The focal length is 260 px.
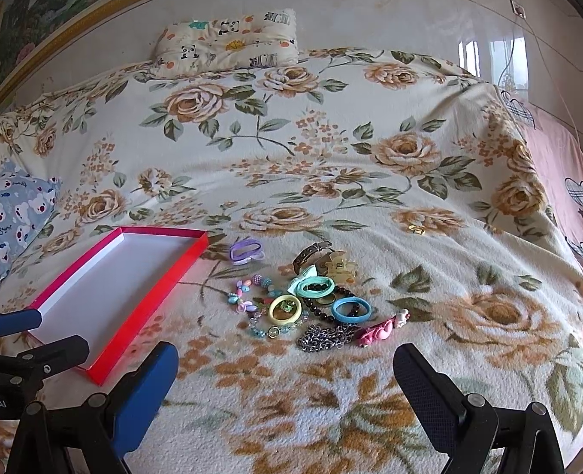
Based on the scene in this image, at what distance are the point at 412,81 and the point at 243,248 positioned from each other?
2.251ft

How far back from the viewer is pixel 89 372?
172mm

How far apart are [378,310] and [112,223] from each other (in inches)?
25.13

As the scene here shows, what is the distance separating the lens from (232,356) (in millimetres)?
217

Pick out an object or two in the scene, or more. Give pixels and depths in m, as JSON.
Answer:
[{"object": "floral blanket-covered bed", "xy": [363, 154], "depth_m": 0.650}]

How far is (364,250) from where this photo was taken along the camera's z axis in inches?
14.38

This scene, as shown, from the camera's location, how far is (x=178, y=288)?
0.33 m

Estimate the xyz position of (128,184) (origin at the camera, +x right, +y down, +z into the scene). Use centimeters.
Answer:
(-45.4, -16.1, 63.1)

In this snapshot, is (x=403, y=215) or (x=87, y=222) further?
(x=87, y=222)

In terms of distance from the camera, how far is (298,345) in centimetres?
23.3

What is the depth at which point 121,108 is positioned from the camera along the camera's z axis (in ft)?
1.94

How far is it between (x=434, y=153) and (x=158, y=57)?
2.857 ft

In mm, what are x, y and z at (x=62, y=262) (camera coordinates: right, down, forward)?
(-504, 37, 419)

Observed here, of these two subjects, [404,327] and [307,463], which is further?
[404,327]

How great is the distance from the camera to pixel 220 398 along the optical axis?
175mm

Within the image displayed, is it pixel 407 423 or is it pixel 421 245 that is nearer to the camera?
pixel 407 423

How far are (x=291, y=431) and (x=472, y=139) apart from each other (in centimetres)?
75.9

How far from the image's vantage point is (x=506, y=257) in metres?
0.32
